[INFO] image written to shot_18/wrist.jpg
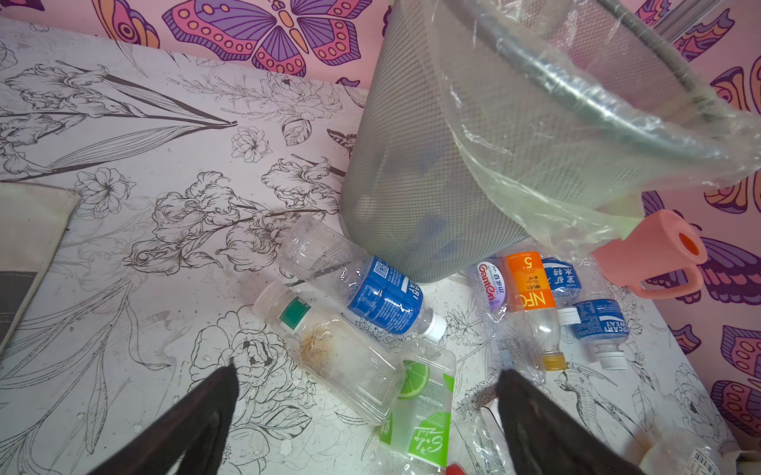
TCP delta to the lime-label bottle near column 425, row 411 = 54 millimeters right, 168 millimeters down, 93 millimeters forward
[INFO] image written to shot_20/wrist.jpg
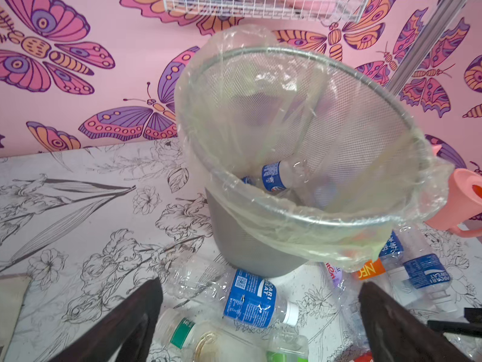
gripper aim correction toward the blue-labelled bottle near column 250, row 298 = 16 millimeters left, 201 millimeters down
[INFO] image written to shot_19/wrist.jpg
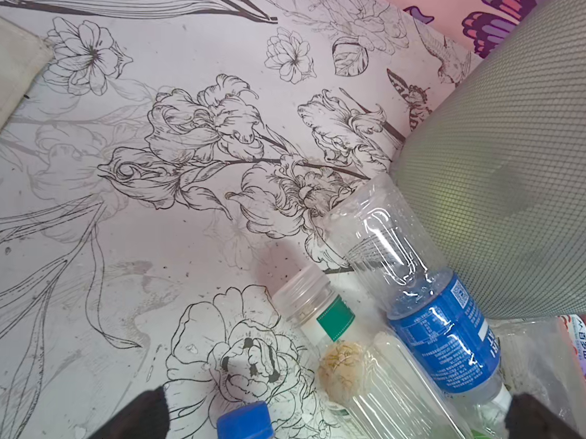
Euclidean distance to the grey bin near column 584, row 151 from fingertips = 187 millimeters
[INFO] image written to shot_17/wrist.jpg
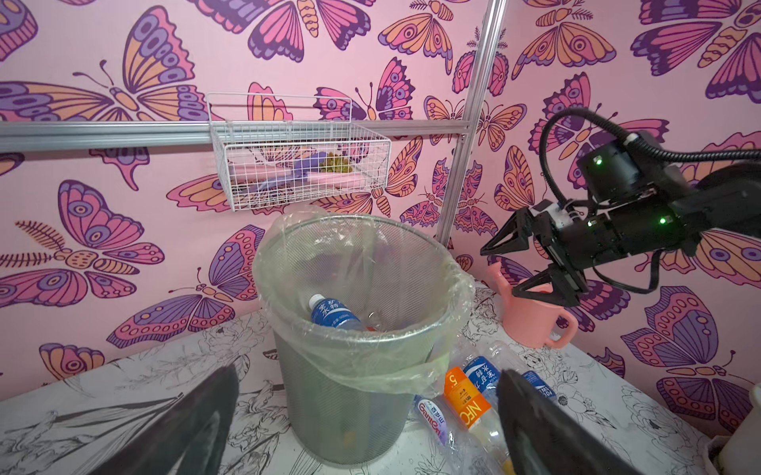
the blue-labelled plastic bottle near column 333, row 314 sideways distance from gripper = 53 millimeters left
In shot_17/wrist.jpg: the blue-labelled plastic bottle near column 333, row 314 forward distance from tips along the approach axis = 254 millimeters
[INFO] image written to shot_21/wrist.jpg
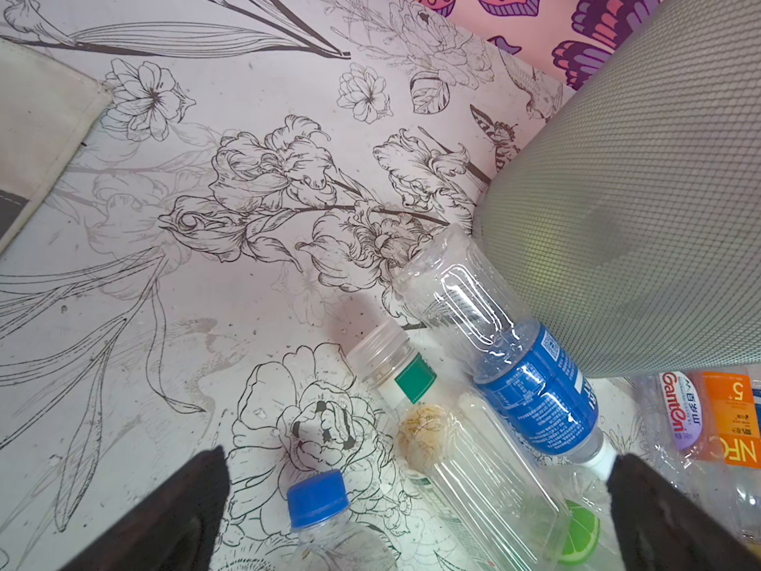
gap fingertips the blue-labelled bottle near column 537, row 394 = 194 millimeters
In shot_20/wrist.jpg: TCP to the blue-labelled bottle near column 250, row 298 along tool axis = 133 millimeters
